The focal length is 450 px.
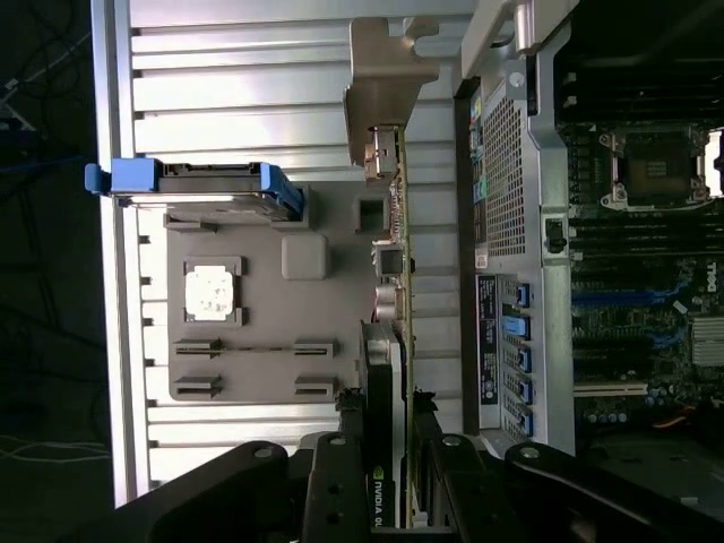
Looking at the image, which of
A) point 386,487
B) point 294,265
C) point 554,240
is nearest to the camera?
point 386,487

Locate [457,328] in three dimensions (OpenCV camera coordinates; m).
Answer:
(0.092, 0.049, 0.424)

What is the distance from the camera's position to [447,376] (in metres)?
0.425

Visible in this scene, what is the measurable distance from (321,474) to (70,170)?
1.460m

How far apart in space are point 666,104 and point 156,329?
0.519 meters

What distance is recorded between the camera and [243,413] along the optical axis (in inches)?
16.96

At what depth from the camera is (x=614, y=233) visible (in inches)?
15.77

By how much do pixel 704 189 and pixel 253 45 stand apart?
43.5 cm

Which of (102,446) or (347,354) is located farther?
(102,446)

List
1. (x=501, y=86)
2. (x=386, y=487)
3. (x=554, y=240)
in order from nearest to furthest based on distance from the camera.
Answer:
(x=386, y=487) < (x=554, y=240) < (x=501, y=86)

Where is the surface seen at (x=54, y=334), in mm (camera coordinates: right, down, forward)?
(-881, 165, 1269)

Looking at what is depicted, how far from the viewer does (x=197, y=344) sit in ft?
1.305

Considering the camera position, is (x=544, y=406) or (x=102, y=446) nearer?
(x=544, y=406)

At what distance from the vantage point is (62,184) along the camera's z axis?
1254 mm

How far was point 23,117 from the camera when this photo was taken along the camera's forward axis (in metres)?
1.261

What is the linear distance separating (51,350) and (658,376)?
1.460 metres

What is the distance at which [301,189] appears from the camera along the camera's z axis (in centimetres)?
38.4

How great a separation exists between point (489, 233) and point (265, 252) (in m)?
0.203

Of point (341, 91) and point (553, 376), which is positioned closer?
point (553, 376)

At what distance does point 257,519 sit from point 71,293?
4.643 feet

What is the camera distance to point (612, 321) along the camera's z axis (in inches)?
15.91

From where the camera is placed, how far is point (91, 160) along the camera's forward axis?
4.095ft

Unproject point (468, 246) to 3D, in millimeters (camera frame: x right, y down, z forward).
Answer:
(99, -28, 407)
